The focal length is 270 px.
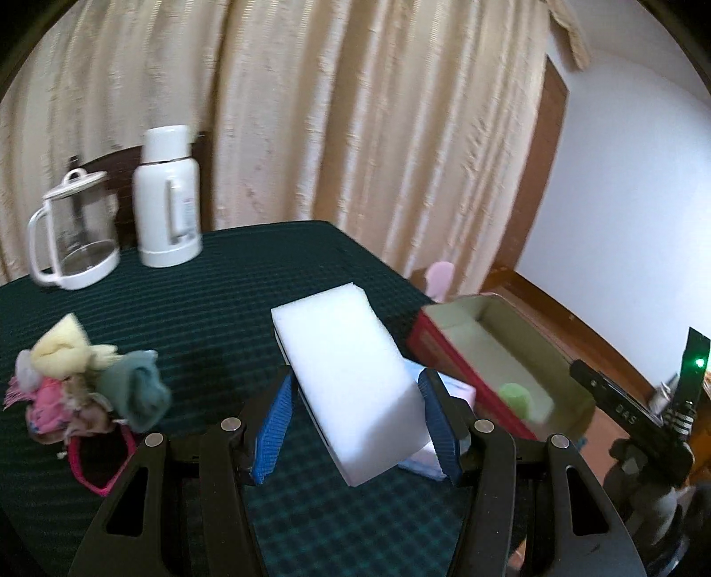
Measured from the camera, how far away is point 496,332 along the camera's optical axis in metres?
0.409

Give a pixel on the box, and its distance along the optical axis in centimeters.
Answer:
(548, 377), 32.4 centimeters

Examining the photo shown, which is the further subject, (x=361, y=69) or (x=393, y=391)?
(x=361, y=69)

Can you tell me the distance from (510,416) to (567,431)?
164mm

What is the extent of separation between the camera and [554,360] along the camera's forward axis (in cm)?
31.7

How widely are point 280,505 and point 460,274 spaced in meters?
1.450

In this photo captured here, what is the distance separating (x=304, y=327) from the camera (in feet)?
0.395

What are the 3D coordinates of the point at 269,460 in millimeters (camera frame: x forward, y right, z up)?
(72, -27, -50)

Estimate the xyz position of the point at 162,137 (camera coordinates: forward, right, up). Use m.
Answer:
(0.293, -0.305, 0.257)

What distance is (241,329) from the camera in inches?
12.62

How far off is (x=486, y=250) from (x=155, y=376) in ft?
5.041

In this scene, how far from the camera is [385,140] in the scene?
2.427 feet

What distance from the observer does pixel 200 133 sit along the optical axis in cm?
50.2

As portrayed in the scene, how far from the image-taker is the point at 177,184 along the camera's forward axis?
1.095 ft

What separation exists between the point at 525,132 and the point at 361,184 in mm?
1021

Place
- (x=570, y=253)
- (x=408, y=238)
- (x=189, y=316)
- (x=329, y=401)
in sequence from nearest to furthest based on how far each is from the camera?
1. (x=329, y=401)
2. (x=189, y=316)
3. (x=408, y=238)
4. (x=570, y=253)

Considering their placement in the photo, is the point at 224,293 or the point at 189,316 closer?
the point at 189,316

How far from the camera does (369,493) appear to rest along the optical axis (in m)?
0.188
